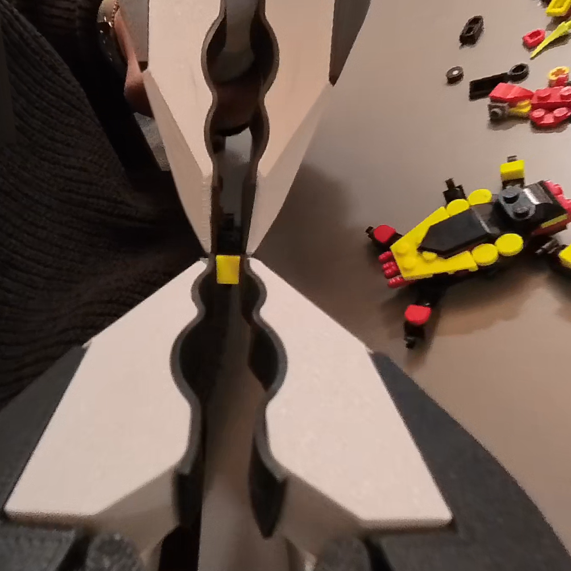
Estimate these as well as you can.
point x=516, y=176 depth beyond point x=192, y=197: 0.04 metres
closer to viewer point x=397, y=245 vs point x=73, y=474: point x=73, y=474
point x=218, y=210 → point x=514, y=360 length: 0.11 metres
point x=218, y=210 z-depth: 0.15 metres
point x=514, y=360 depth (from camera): 0.17 metres
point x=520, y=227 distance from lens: 0.17 metres
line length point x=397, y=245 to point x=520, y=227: 0.04 metres
